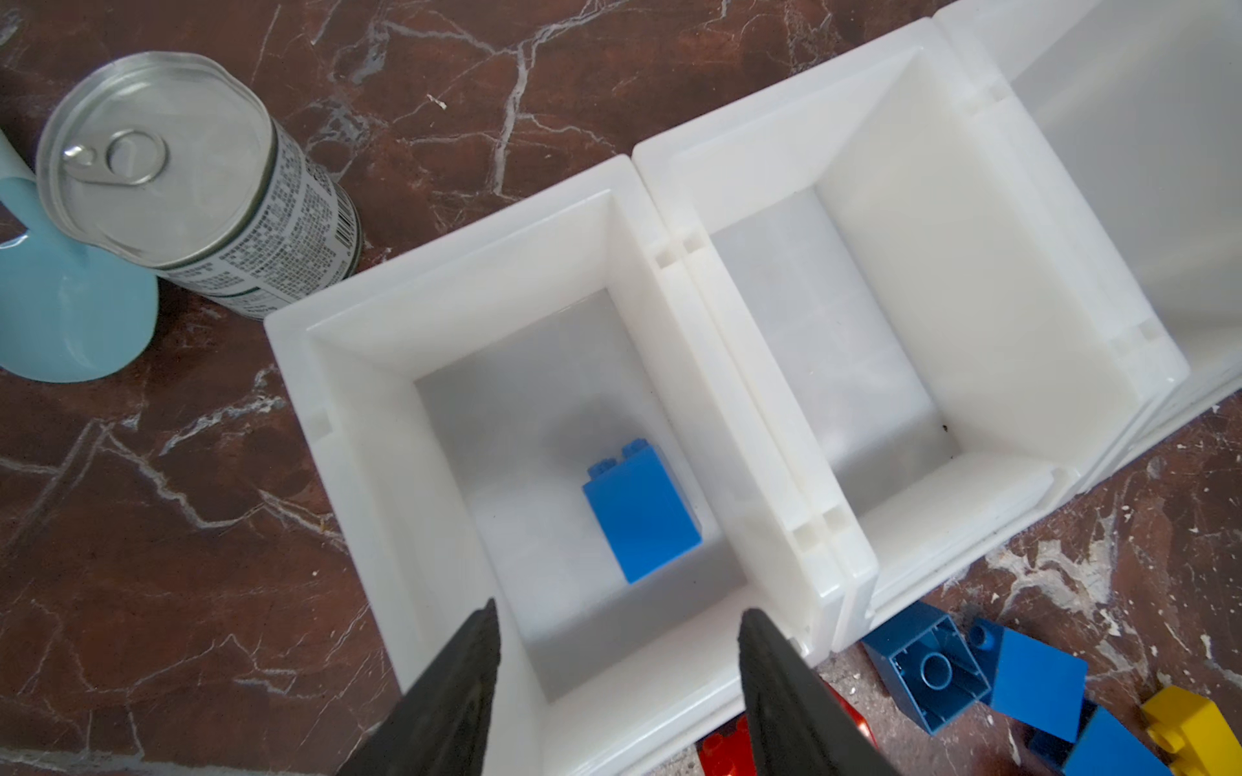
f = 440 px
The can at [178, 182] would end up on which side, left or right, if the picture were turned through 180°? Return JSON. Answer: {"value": "right"}
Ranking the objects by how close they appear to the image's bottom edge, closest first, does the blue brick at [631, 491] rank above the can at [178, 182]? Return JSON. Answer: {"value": "yes"}
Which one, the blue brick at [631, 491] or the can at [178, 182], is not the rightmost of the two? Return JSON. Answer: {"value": "the can"}
